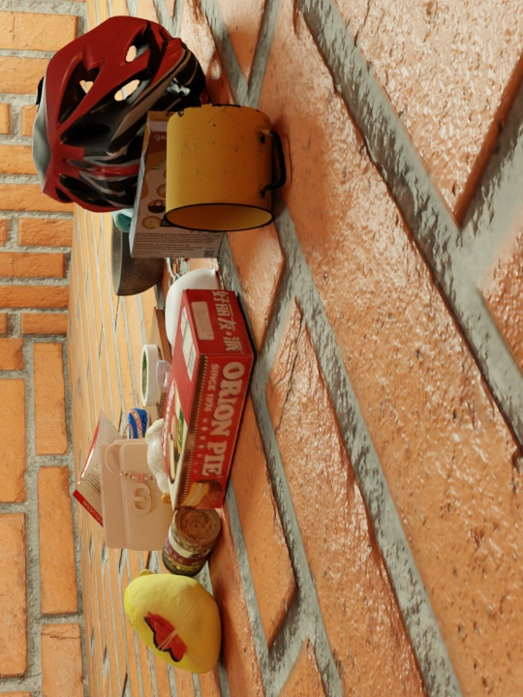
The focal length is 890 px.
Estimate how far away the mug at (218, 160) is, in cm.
80.3
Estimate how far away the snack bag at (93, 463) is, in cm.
132.9
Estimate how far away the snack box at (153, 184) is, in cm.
96.2
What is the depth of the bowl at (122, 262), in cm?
143.8
